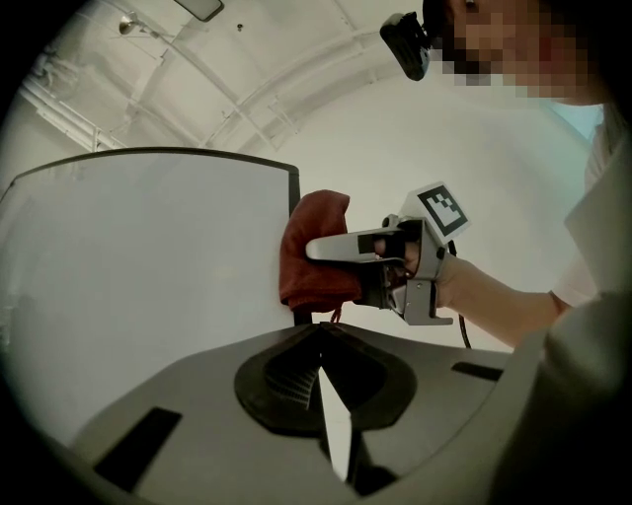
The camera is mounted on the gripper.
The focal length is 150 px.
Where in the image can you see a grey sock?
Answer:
I'd need a view that shows the grey sock, and this one doesn't.
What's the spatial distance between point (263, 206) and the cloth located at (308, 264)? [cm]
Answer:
approx 10.8 centimetres
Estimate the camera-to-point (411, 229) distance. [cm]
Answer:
Approximately 14.4 centimetres.
